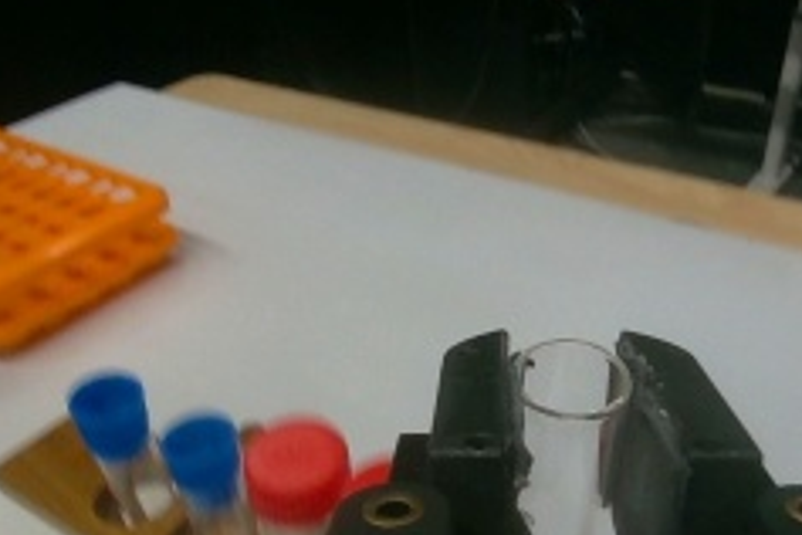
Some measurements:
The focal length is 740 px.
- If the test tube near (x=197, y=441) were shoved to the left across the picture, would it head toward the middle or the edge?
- the edge
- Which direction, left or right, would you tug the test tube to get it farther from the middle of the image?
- left
